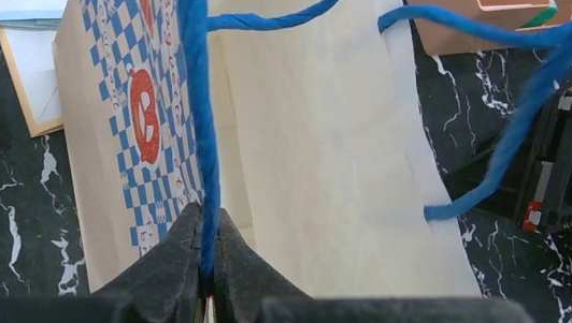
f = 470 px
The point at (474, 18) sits forty-eight centimetres from the camera.
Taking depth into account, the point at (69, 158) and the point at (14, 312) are forty centimetres apart.
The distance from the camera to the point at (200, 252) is ten centimetres.
